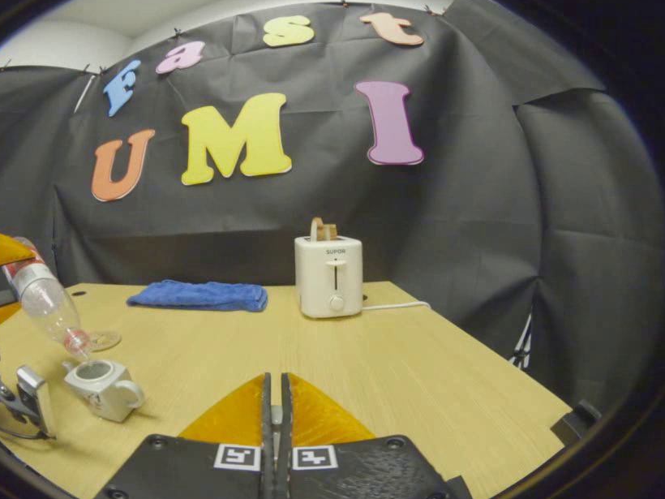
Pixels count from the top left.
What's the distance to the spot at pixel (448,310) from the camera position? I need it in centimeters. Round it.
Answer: Approximately 69 centimeters.
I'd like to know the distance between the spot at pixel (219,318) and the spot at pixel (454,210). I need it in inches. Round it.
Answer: It's about 26 inches.
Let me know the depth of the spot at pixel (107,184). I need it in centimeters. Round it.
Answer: The depth is 66 centimeters.
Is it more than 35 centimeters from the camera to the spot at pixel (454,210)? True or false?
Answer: true
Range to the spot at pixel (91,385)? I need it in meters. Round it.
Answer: 0.12 meters or so.
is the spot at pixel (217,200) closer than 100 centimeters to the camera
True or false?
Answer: true
